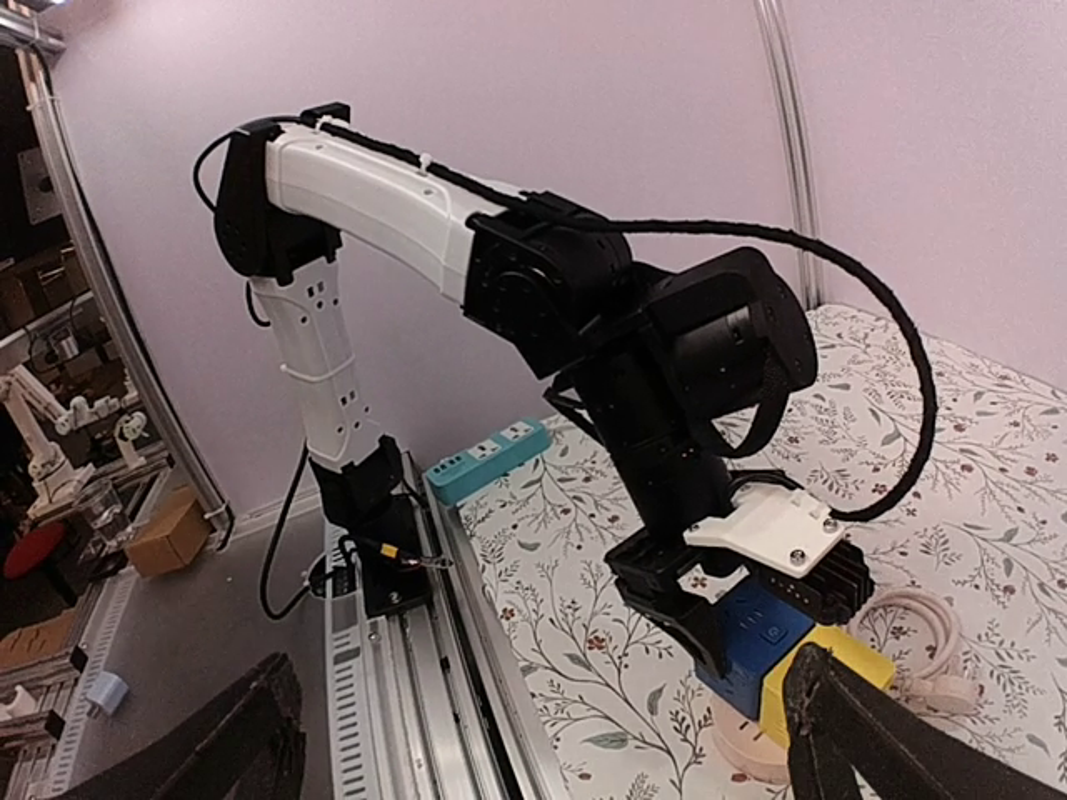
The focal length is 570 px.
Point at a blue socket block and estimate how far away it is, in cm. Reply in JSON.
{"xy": [457, 475], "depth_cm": 66.7}
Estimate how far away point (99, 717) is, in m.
0.433
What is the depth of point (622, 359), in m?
0.276
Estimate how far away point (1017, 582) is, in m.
0.332
